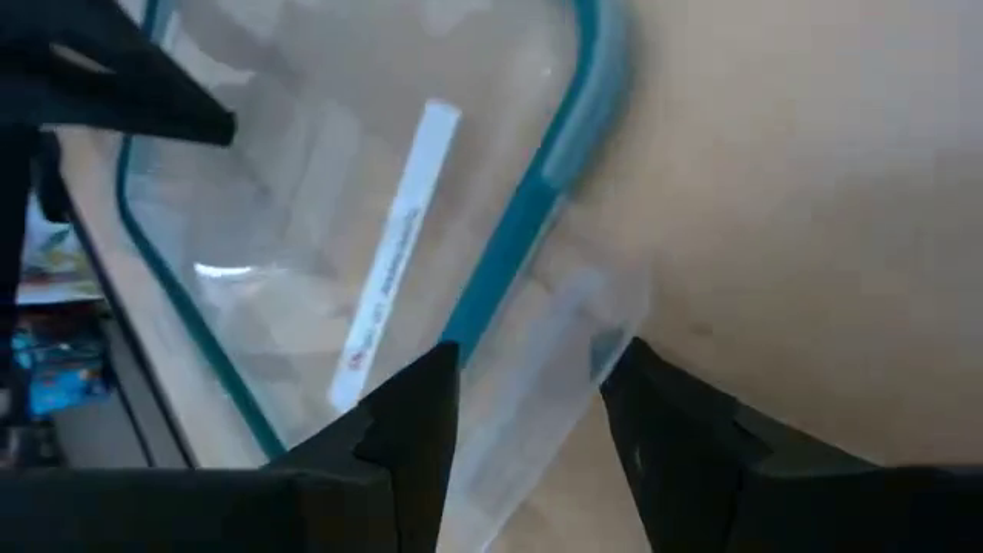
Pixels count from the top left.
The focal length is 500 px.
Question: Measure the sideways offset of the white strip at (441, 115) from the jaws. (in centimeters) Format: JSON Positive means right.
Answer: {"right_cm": -2.2}

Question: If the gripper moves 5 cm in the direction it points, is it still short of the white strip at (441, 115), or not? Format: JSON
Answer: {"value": false}

